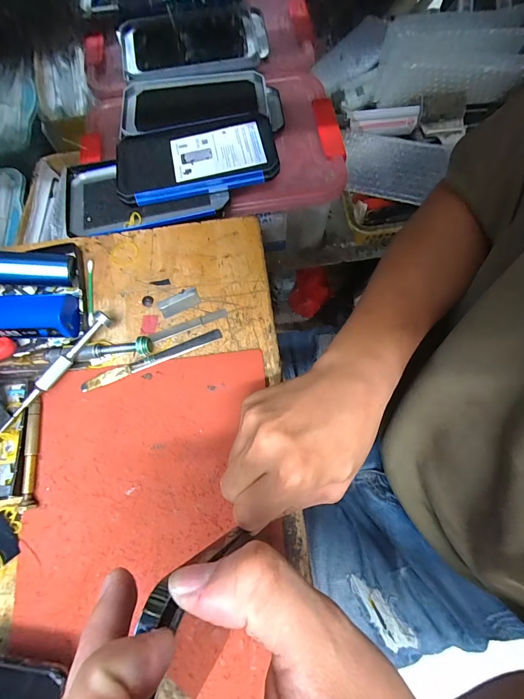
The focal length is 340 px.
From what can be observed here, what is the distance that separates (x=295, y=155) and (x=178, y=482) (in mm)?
391

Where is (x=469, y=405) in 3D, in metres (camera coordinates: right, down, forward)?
(0.180, 0.048, 0.296)

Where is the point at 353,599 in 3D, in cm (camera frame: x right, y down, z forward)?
(10.4, 28.4, 39.0)

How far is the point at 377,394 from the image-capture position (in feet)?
0.789

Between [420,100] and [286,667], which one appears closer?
[286,667]

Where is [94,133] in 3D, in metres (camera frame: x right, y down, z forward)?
(-0.206, -0.265, 0.423)

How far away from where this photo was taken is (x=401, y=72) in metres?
0.434

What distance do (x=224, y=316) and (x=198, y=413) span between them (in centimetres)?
9.4

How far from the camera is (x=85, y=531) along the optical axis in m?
0.268

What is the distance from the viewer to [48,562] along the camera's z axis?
260mm

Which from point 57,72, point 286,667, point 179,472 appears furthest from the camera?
point 57,72

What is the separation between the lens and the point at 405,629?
0.374 metres

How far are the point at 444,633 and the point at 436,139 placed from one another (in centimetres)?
60.0

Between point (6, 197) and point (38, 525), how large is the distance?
0.454 meters

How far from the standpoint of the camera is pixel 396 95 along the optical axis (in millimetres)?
464

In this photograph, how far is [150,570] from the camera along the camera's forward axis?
25.7cm

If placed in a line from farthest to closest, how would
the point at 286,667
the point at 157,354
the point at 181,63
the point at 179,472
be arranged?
the point at 181,63 → the point at 157,354 → the point at 179,472 → the point at 286,667

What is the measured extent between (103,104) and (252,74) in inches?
7.56

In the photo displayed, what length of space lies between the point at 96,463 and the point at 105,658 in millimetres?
213

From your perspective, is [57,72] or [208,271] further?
[57,72]

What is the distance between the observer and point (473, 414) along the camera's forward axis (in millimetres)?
295

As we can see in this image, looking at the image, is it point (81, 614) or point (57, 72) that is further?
point (57, 72)

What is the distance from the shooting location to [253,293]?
0.331 metres
